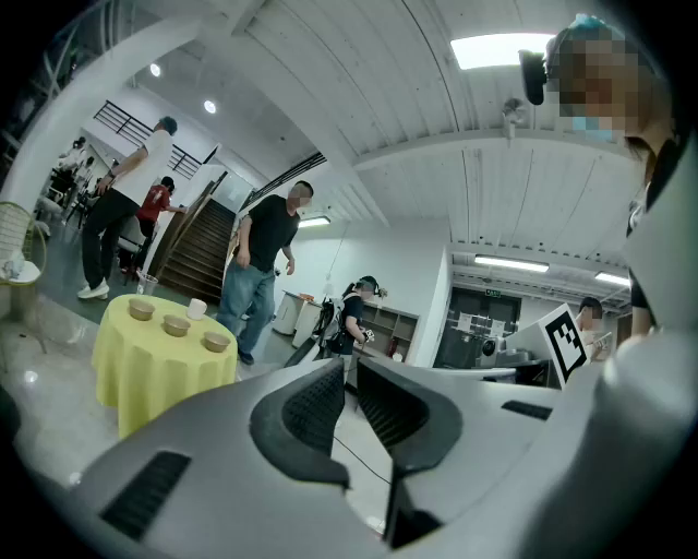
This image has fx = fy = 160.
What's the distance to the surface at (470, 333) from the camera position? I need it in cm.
About 359.8 cm.
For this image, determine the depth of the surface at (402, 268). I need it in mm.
About 2371 mm.
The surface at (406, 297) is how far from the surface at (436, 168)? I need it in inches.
About 65.7 in.
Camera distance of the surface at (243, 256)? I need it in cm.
About 103.6 cm.
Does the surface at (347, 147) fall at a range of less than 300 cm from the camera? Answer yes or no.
Yes.
